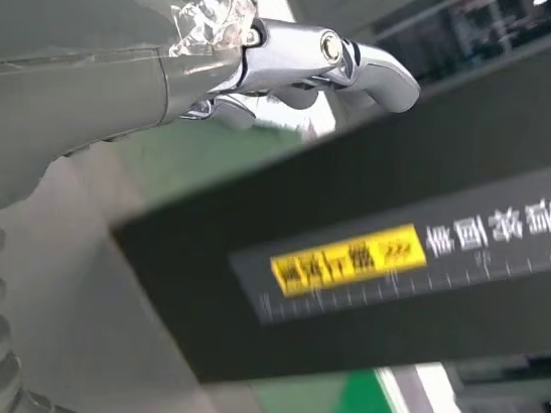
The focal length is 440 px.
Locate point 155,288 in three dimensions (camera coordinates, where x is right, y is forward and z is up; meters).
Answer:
(-0.078, 0.289, -0.054)

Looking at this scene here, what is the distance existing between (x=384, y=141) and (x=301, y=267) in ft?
0.270

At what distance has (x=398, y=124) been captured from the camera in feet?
0.602

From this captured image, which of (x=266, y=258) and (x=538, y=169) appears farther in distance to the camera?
(x=266, y=258)

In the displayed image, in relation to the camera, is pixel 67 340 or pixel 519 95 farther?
pixel 67 340

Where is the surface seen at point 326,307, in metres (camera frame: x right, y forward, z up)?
(0.028, 0.234, -0.055)

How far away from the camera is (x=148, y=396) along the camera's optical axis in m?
0.274

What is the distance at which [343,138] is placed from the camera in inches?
7.75

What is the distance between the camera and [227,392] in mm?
326

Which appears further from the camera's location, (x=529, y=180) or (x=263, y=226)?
(x=263, y=226)

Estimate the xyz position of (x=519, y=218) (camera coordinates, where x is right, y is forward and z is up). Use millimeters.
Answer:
(102, 174, -5)

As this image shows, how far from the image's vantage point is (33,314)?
0.235m

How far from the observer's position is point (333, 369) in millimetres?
247

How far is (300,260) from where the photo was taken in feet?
0.756

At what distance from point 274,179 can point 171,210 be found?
7.3 cm

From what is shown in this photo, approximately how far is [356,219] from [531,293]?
3.30 inches

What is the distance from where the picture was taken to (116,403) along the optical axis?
0.841 ft

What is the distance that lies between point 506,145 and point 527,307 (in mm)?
74

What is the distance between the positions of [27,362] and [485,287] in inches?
8.99

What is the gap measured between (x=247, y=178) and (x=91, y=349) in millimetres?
136

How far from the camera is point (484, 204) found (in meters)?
0.179
